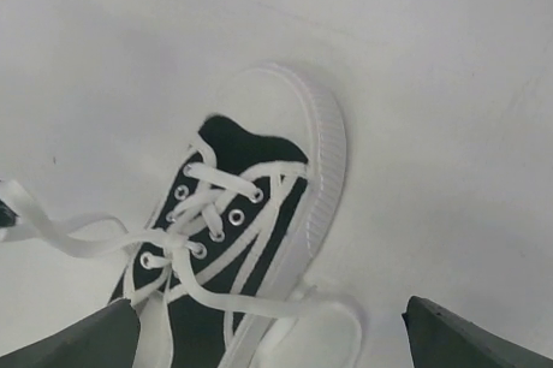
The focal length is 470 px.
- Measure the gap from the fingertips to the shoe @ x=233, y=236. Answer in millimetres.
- 107 mm
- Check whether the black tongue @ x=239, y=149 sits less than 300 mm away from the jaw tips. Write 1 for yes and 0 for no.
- 1
